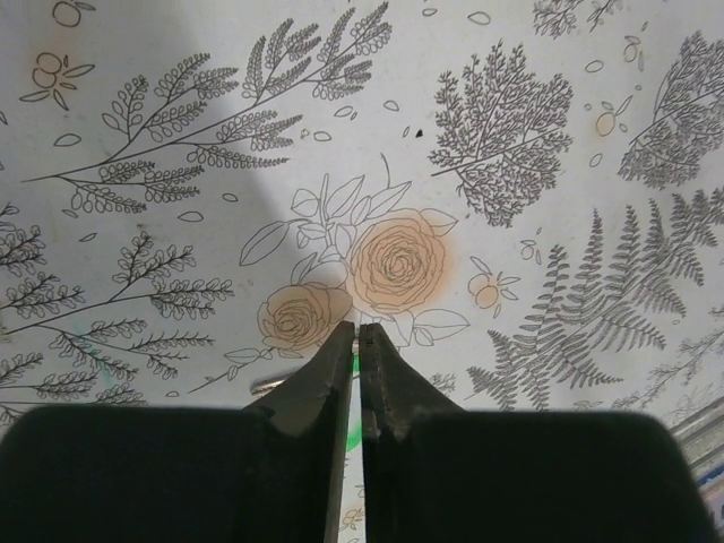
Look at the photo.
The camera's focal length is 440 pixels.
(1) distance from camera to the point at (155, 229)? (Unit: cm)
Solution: 13.3cm
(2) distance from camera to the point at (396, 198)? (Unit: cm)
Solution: 15.4cm
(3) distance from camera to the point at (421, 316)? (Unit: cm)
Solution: 17.5cm
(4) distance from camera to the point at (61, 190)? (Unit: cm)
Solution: 12.1cm
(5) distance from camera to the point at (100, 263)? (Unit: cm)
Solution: 13.1cm
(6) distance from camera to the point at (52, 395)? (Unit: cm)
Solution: 14.0cm
